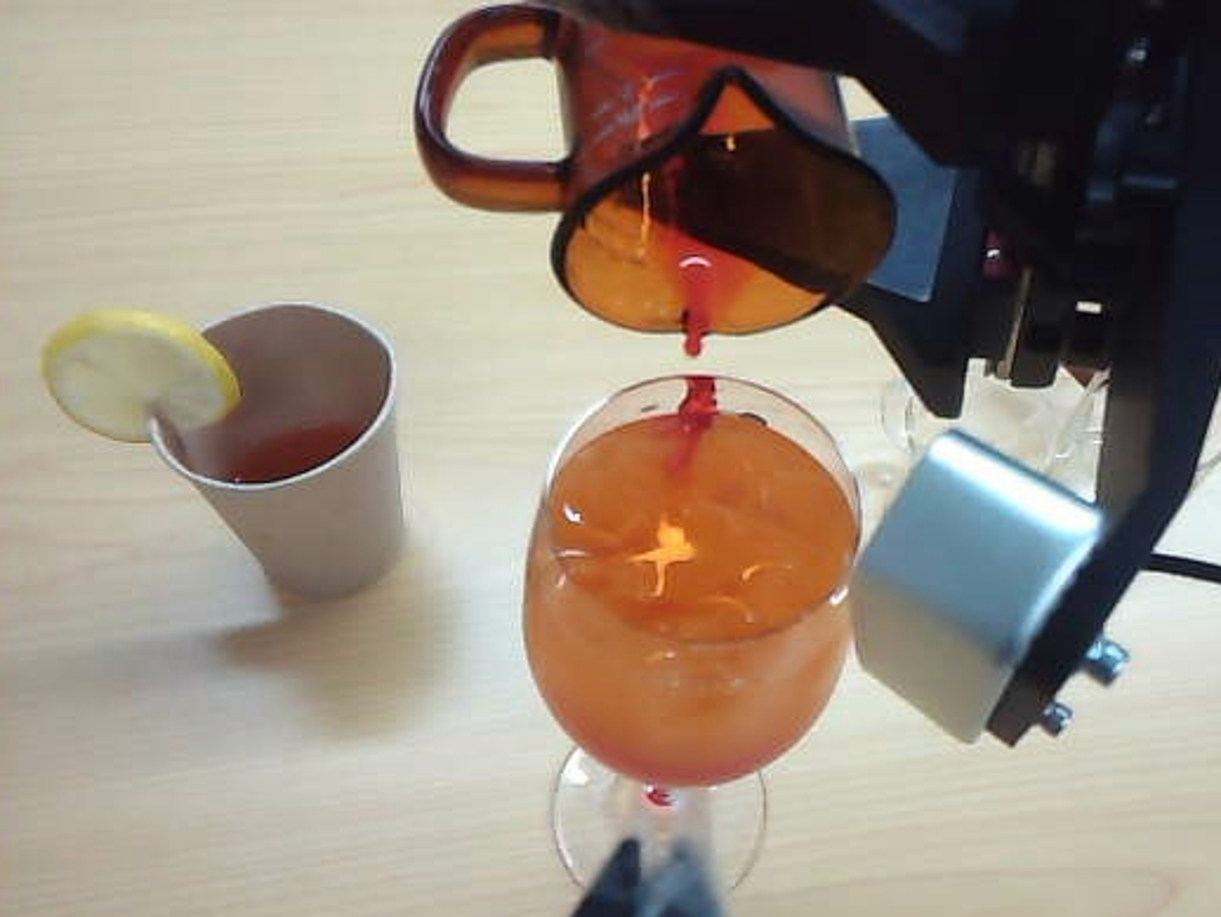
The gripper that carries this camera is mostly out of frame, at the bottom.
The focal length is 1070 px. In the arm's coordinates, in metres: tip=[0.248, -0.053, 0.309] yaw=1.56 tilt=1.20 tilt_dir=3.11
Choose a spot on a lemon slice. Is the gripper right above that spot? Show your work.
Lemon slice: at (126, 368)
Where the gripper would land: below the picture
Error right in the picture ≈ -0.176 m
Error up in the picture ≈ 0.195 m
Picture right, in the arm's axes = (cos(yaw), sin(yaw)) = (cos(1.56), sin(1.56)) = (0.011, 1.000)
Picture up, in the arm's axes = (-sin(yaw), cos(yaw)) = (-1.000, 0.011)
Move = error right × picture right + error up × picture up = -0.176 × (0.011, 1.000) + 0.195 × (-1.000, 0.011) = (-0.197, -0.174) m
New position = tip + move = (0.248, -0.053) + (-0.197, -0.174) = (0.051, -0.227) m
Distance to move = √((-0.197)² + (-0.174)²) = 0.263 m
Lined up (within 0.02 m)? 0.263 ≥ 0.02, so no
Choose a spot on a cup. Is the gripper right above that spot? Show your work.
Cup: at (288, 451)
Where the gripper would land: below the picture
Error right in the picture ≈ -0.155 m
Error up in the picture ≈ 0.224 m
Picture right, in the arm's axes = (cos(yaw), sin(yaw)) = (cos(1.56), sin(1.56)) = (0.011, 1.000)
Picture up, in the arm's axes = (-sin(yaw), cos(yaw)) = (-1.000, 0.011)
Move = error right × picture right + error up × picture up = -0.155 × (0.011, 1.000) + 0.224 × (-1.000, 0.011) = (-0.226, -0.153) m
New position = tip + move = (0.248, -0.053) + (-0.226, -0.153) = (0.022, -0.206) m
Distance to move = √((-0.226)² + (-0.153)²) = 0.273 m
Lined up (within 0.02 m)? 0.273 ≥ 0.02, so no
